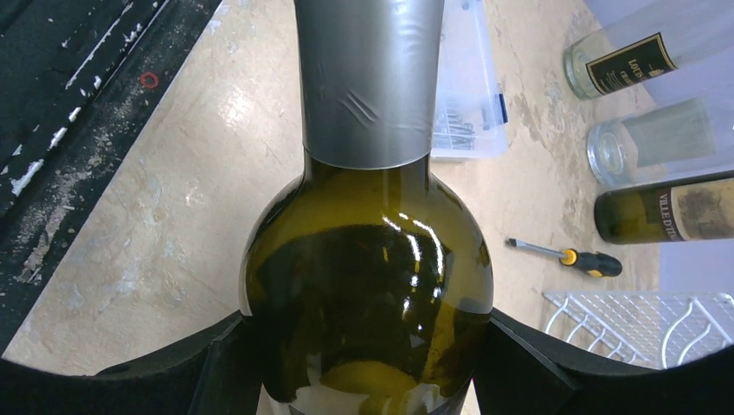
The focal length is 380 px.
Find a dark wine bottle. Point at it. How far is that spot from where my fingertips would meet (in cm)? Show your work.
Where the fingertips would meet: pixel (367, 304), depth ≈ 14.6 cm
Dark wine bottle: pixel (676, 211), depth ≈ 41.7 cm
Forward = object depth - fingertip depth = 41.7 - 14.6 = 27.1 cm
Right of the fingertips ≈ 34.3 cm
Down from the fingertips ≈ -3.7 cm
Distance = sqrt(forward^2 + right^2 + down^2) = sqrt(27.1^2 + 34.3^2 + (-3.7)^2) = 43.9 cm
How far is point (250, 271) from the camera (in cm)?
9.4
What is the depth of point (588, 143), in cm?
50.7
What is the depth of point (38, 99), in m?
0.176
